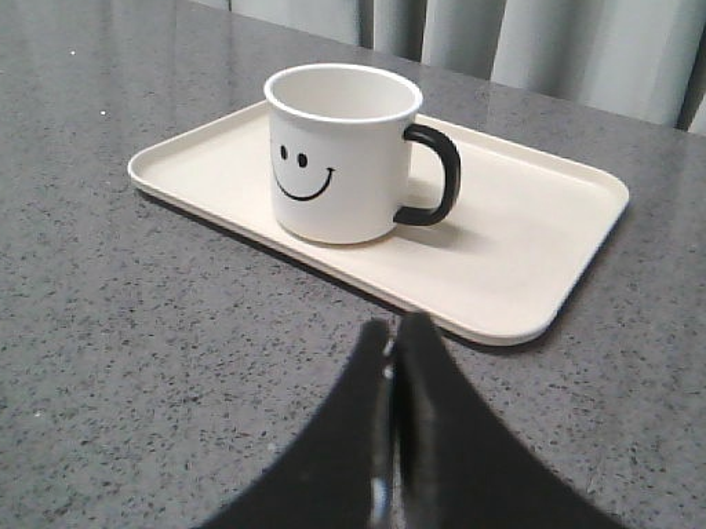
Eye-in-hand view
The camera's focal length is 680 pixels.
the mug width across (millimeters): 106
real distance the mug at <344, 128> to the glossy black C-shaped handle at <417, 132> (millimeters): 46
lens-to-mug distance (millimeters): 365
camera-to-glossy black C-shaped handle distance (millimeters): 387
